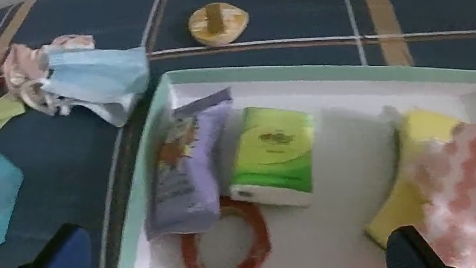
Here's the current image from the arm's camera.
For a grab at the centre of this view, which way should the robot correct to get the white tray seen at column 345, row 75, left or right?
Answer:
Right
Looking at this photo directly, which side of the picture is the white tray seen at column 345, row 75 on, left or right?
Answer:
Right
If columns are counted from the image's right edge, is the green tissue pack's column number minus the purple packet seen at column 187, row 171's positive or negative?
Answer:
Negative
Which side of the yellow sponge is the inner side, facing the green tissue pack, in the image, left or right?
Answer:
Left
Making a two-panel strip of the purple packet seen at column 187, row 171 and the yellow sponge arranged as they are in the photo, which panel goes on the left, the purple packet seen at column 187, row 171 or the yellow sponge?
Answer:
The purple packet
